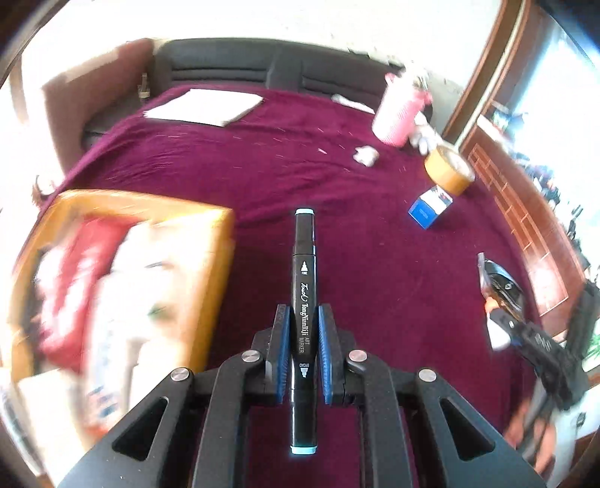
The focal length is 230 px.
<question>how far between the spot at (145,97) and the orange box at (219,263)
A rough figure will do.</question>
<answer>1.46 meters</answer>
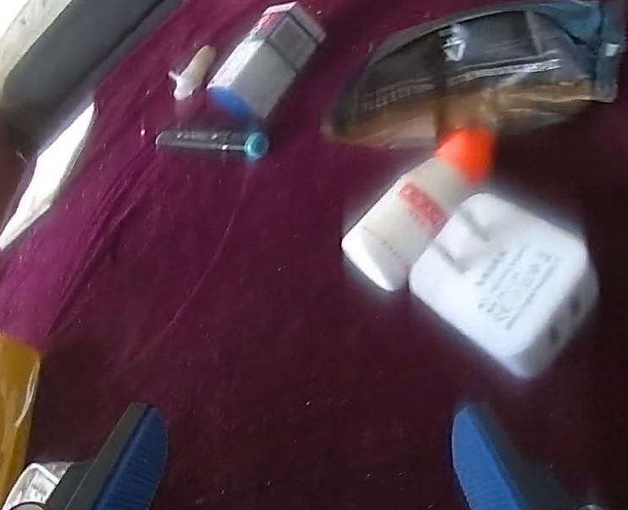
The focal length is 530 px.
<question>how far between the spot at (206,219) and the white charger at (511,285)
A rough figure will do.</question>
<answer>0.21 meters</answer>
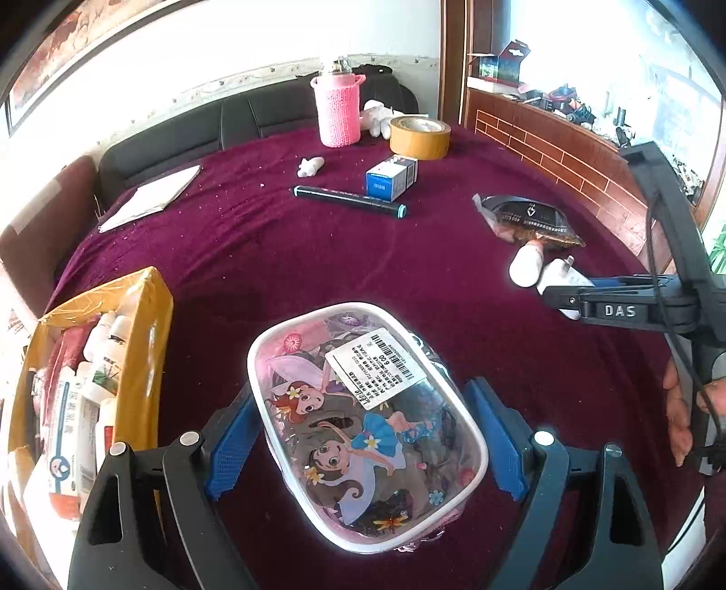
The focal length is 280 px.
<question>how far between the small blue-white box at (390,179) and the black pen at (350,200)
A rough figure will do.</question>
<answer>0.05 meters</answer>
